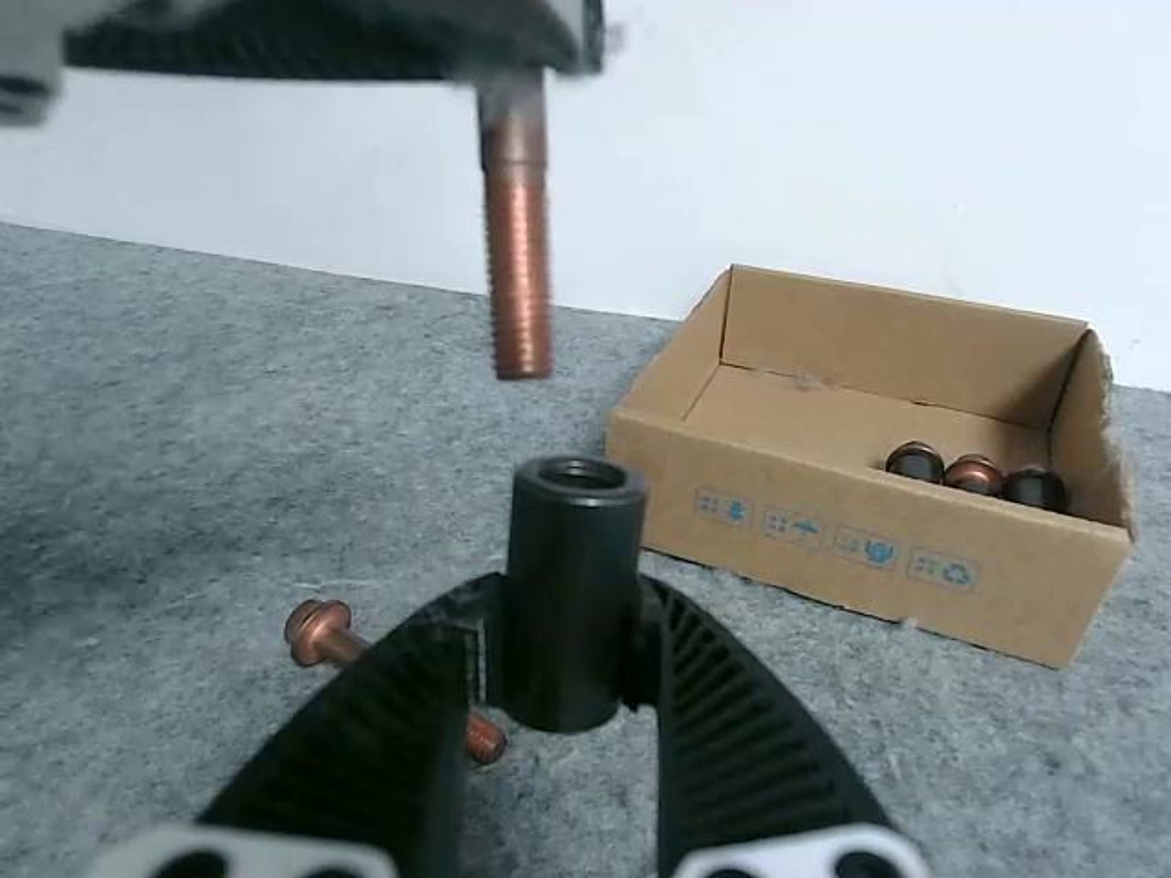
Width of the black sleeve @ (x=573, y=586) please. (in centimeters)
2.0 centimeters or so.
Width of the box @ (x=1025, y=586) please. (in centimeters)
15.7 centimeters or so.
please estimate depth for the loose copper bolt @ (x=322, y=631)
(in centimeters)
24.2 centimeters from the camera.
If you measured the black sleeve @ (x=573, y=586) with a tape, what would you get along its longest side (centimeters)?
I make the black sleeve @ (x=573, y=586) about 3.9 centimeters.
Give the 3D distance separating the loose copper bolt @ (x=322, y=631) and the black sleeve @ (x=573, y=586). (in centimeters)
It's about 15.8 centimeters.
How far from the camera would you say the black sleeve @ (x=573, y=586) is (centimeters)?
11.0 centimeters.
